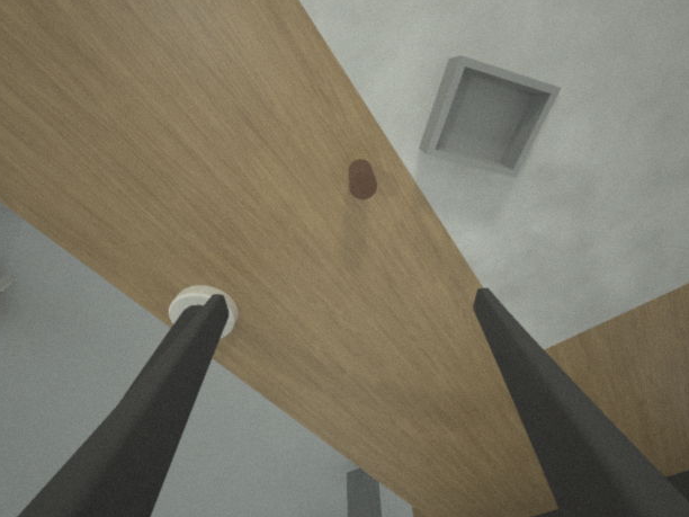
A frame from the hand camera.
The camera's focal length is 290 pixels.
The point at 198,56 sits 28.7 centimetres from the camera.
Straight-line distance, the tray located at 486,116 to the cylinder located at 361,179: 16.1 centimetres.
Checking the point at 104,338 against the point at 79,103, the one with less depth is the point at 79,103.
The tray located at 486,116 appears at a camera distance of 30.8 centimetres.
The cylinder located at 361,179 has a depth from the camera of 28.9 centimetres.
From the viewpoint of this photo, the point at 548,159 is 33.4 centimetres away.
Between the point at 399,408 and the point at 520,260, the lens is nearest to the point at 520,260.
